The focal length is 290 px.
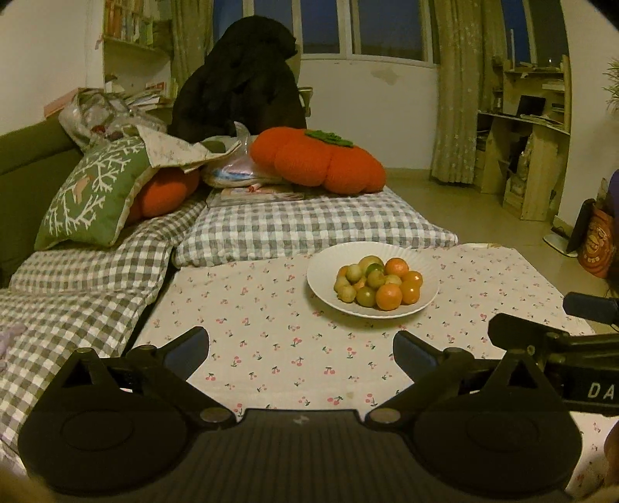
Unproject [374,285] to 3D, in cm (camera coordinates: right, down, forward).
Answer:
(10.6, 3.0, 40.5)

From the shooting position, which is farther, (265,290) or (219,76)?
(219,76)

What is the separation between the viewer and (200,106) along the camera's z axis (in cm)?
113.4

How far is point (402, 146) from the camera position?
91.01 inches

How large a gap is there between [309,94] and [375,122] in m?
1.295

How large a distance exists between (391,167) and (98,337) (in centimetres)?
256.3

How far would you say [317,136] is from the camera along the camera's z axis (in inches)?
28.13

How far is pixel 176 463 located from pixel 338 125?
2.552 metres

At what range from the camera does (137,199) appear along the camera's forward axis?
619mm

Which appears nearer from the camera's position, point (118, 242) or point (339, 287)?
point (339, 287)

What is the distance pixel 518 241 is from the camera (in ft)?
4.444

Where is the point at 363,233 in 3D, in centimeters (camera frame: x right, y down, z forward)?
(13.0, -6.4, 58.8)

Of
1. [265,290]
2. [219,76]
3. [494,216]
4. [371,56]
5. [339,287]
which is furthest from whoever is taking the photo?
[371,56]

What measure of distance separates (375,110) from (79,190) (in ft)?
7.615

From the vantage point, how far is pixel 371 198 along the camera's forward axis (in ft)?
2.262

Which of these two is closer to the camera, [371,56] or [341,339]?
[341,339]

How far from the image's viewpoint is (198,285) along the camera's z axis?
51.8 cm

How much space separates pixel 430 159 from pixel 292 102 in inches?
68.75

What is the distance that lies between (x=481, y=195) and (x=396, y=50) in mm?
1456

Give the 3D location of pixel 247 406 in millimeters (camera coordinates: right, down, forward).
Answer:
(-62, 165, 305)

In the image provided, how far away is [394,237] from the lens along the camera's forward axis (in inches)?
23.23

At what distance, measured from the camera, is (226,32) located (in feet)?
3.839

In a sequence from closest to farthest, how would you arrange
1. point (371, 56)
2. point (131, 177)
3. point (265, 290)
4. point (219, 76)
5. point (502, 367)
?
1. point (502, 367)
2. point (265, 290)
3. point (131, 177)
4. point (219, 76)
5. point (371, 56)
